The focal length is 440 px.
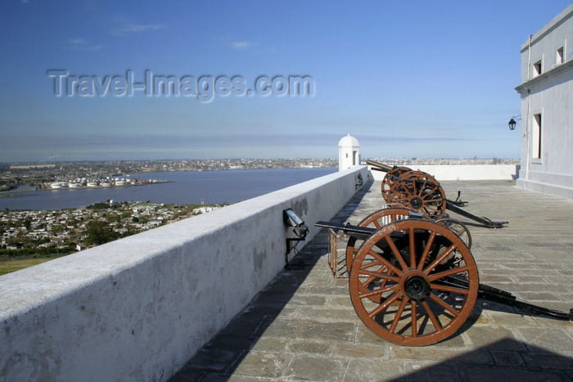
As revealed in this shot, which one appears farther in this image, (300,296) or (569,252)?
(569,252)

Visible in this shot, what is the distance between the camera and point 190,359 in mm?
3006

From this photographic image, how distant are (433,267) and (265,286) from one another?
2.01 m

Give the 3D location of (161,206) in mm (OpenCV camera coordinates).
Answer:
(-3879, 483, 13797)

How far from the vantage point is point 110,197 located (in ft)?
61.8

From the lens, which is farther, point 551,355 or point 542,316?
point 542,316

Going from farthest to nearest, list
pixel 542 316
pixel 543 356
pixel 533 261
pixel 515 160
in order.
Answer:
pixel 515 160 → pixel 533 261 → pixel 542 316 → pixel 543 356

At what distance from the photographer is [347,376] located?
2.78m

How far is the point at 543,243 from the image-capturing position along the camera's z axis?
7.08 meters

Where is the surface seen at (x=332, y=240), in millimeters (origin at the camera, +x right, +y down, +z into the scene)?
(542, 576, 5207)

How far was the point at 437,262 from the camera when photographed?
3295 mm

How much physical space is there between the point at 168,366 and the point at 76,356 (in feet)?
3.05

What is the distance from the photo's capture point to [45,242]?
7.92 m

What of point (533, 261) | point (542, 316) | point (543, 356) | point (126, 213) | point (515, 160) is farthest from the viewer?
point (515, 160)

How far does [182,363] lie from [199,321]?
331 mm

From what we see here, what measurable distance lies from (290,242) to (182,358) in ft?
9.42

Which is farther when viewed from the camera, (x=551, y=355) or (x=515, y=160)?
(x=515, y=160)

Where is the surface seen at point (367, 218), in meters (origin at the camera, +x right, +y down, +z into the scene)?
(0.82, 0.28, 4.45)

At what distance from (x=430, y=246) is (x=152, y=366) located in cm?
200

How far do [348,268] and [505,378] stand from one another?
1895 mm

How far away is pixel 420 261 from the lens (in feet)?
10.8

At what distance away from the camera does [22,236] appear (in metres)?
8.84

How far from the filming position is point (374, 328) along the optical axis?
322 cm
